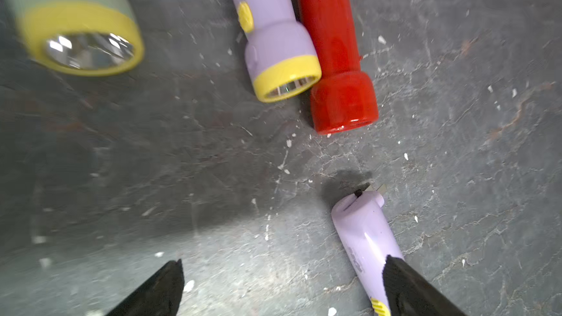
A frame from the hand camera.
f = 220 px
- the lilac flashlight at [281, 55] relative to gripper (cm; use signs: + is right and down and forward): -0.2, -7.7, 7.2
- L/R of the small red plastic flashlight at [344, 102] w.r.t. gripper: right
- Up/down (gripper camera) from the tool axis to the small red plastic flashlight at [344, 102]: up
